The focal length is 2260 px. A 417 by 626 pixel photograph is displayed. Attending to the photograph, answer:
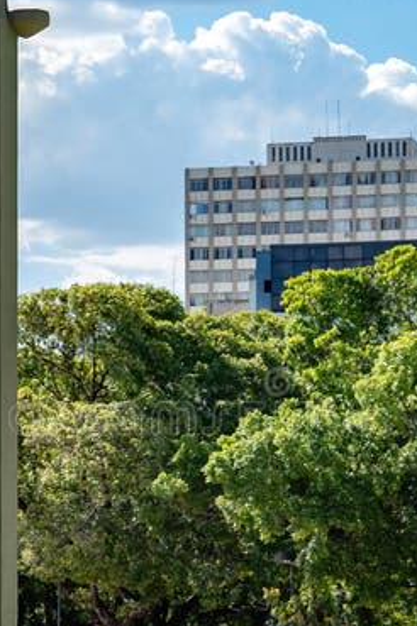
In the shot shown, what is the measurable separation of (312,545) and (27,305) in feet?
38.8

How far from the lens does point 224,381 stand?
178ft

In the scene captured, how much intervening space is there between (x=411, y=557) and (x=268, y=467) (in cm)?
343

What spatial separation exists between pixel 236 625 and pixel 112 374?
6.98 m

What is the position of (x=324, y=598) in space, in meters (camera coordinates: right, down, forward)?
(2.42, 5.94, 46.75)

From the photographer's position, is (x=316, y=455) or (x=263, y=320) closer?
(x=316, y=455)

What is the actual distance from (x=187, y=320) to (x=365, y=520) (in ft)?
42.3

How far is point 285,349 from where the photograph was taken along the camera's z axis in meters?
52.9

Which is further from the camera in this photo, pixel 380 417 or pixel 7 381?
pixel 380 417

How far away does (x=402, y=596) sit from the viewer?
160 feet

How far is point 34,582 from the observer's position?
5791 centimetres

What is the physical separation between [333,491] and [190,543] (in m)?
5.66

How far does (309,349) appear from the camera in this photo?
5214cm

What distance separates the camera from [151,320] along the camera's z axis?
2155 inches

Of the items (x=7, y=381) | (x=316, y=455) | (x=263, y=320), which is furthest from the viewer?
(x=263, y=320)

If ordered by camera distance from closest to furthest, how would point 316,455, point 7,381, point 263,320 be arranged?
point 7,381
point 316,455
point 263,320

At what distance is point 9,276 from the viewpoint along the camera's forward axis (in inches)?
346

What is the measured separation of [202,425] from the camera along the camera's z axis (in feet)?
173

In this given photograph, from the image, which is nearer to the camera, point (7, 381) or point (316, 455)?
point (7, 381)

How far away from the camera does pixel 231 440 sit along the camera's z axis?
47433 mm

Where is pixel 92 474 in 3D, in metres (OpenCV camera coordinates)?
(-2.55, 3.56, 49.48)

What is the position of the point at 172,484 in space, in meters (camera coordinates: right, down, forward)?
(-0.78, 3.70, 48.39)

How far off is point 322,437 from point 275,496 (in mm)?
1609
